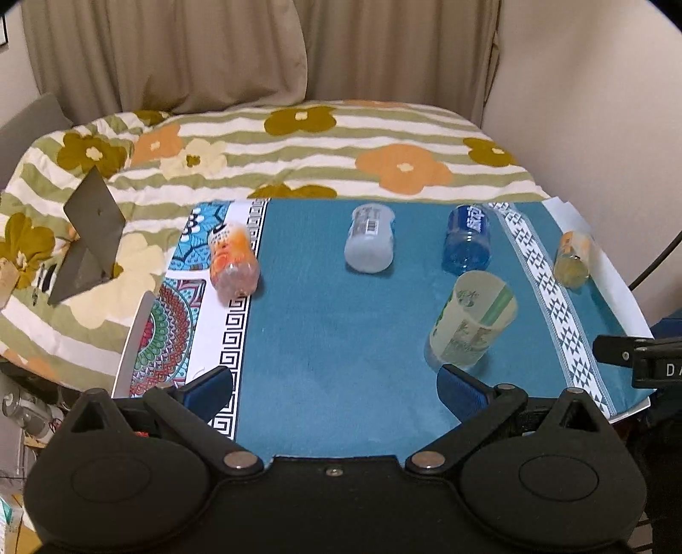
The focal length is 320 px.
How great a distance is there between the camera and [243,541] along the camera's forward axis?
39mm

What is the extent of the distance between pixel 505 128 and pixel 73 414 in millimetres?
1561

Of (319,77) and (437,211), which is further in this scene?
(319,77)

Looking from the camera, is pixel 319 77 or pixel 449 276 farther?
pixel 319 77

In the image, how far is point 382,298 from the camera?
37.9 centimetres

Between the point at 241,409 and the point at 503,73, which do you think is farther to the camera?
the point at 503,73

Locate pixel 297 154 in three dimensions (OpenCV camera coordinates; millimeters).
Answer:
(-115, -435, 908)

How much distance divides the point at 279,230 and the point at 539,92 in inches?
45.95

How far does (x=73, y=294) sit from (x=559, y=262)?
3.200 feet

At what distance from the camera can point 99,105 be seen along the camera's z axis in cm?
100.3

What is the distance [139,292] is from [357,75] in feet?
4.198

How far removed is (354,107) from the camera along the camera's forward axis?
1.111 meters

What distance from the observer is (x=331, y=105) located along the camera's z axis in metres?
1.116

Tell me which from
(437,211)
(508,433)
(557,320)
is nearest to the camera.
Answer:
(508,433)

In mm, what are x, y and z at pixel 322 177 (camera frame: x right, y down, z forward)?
(-36, -328, 839)

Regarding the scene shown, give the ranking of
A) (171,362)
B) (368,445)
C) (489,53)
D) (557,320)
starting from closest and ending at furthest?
1. (368,445)
2. (171,362)
3. (557,320)
4. (489,53)

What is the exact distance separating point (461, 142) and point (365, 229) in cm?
91.6

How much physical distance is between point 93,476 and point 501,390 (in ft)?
0.384

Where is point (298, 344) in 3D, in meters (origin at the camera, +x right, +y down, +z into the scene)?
(-0.040, 0.053, 0.341)

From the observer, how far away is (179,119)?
1.060 meters

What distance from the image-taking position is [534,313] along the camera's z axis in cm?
36.9

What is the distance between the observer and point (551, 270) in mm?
417

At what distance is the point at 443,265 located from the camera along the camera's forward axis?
40.3cm
